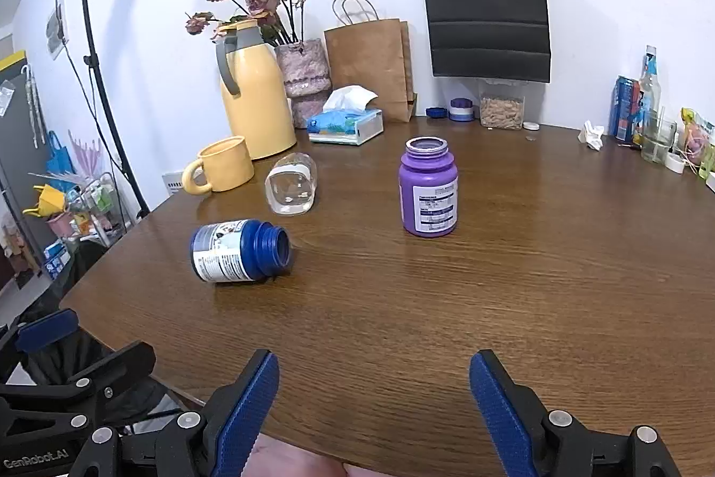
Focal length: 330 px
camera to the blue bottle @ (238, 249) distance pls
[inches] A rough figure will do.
11 inches.
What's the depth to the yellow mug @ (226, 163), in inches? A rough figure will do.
20 inches.
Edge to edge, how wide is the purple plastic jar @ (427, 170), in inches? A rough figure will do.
2 inches.
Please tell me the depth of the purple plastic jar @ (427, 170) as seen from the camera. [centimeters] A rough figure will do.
31 centimeters.
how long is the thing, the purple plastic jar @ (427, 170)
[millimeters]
109 millimeters.
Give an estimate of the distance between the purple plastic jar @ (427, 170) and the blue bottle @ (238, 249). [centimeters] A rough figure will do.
20 centimeters.
